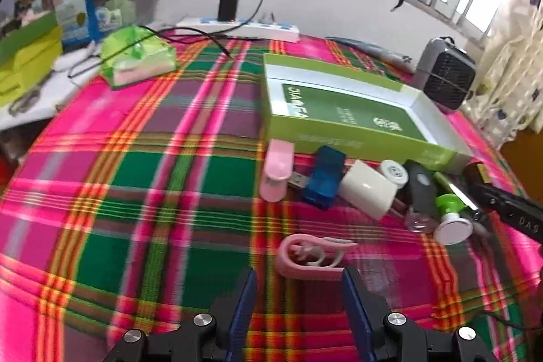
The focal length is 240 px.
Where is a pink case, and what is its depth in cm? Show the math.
Position in the image: (276, 169)
Edge pixels: (262, 168), (291, 175)
Apparent span = √((291 - 262)² + (175 - 168)²) = 30 px
Real span ≈ 1.8 cm
Depth = focal length × real span / apparent span = 240 × 1.8 / 30 = 14.4 cm
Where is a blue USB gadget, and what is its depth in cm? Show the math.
Position in the image: (322, 174)
Edge pixels: (310, 172), (339, 183)
Apparent span = √((339 - 310)² + (183 - 172)²) = 31 px
Real span ≈ 2.2 cm
Depth = focal length × real span / apparent span = 240 × 2.2 / 31 = 17.0 cm
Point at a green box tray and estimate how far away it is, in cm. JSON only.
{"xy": [338, 132], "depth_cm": 18.1}
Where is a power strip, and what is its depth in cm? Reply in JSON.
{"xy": [282, 32], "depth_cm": 38.3}
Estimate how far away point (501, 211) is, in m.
0.157
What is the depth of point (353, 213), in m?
0.175
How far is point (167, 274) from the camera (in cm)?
11.8
